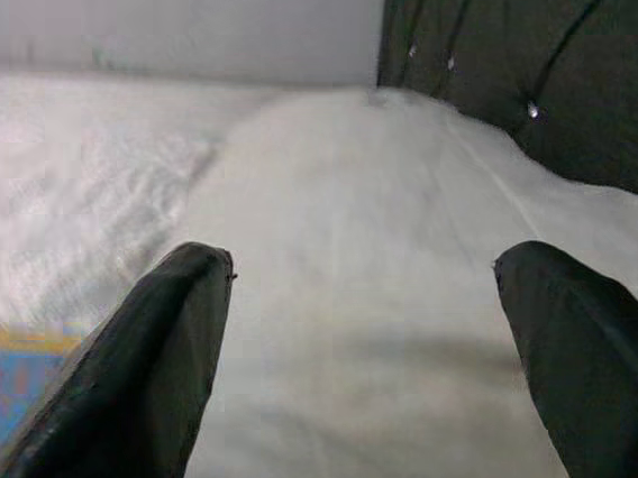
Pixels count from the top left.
Is the gap between the camera and the spot at pixel (297, 393) smaller than 9 cm? Return a boolean.
false
Work out how far the spot at pixel (385, 354) is from the spot at pixel (400, 303). Roughly is fine.
The distance is about 2 cm.
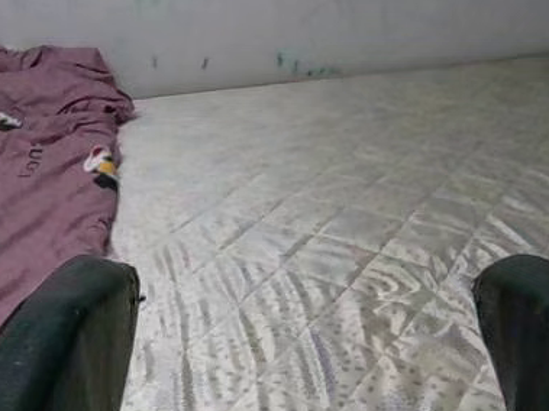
Is the gap between the camera and the spot at pixel (235, 183) smaller than 80 cm? Return a boolean.
false
Work out how far the spot at pixel (235, 183) is from the spot at pixel (306, 343). Roughly is fine.
The distance is about 41 cm.
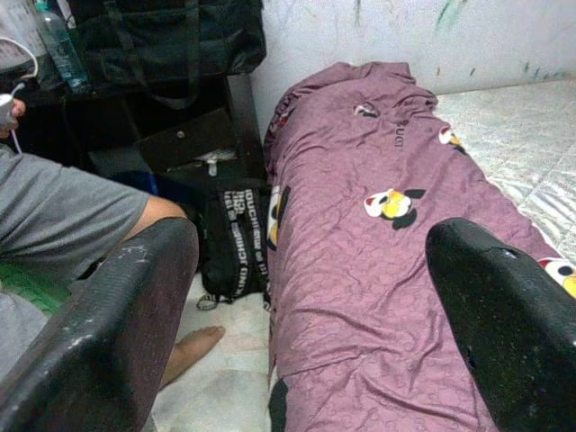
Is the gap between the camera and the spot at pixel (140, 64) smaller than 40 cm? Return a boolean.
false
Work out how far the spot at pixel (428, 219) is from the spot at pixel (286, 108). Roughly is fine.
The distance is about 72 cm.
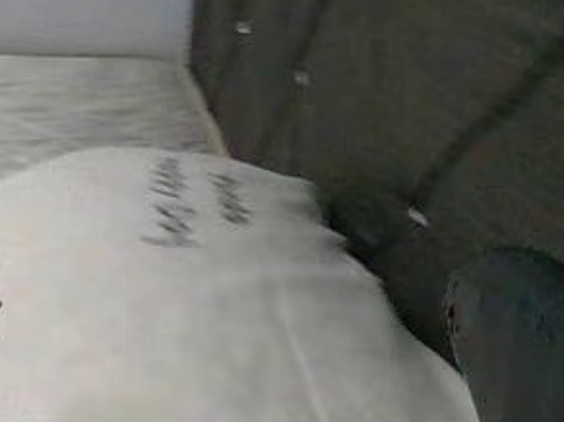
Is the gap between the camera and the spot at pixel (485, 391) smaller than 18 cm? Return a boolean.
true
Work out how far the spot at pixel (165, 103) is from the spot at pixel (291, 237). Roughly is fine.
The distance is about 73 cm.
